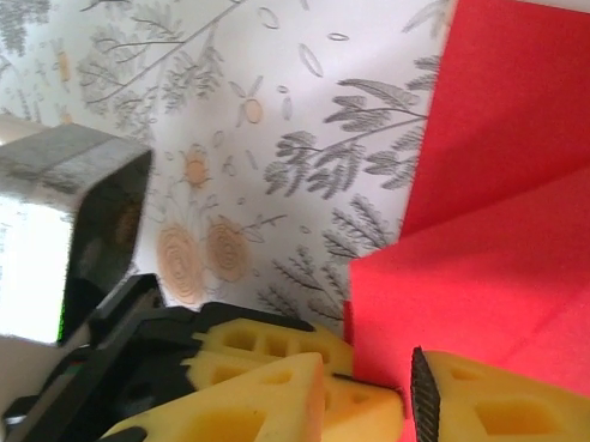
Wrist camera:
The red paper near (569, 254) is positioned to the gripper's right.
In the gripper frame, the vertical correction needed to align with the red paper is 1.2 cm up.
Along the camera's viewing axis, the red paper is 11.0 cm out.
